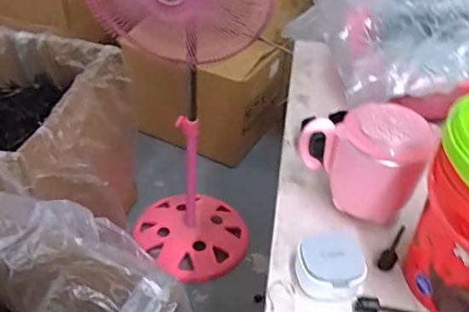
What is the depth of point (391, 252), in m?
0.464
